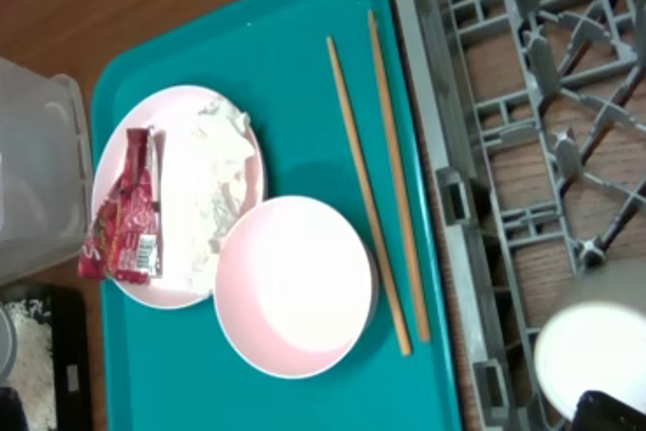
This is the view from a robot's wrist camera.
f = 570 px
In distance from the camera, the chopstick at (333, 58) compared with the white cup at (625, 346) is farther.
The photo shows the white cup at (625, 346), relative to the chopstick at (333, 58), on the right.
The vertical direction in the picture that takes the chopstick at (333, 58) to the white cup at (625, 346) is down.
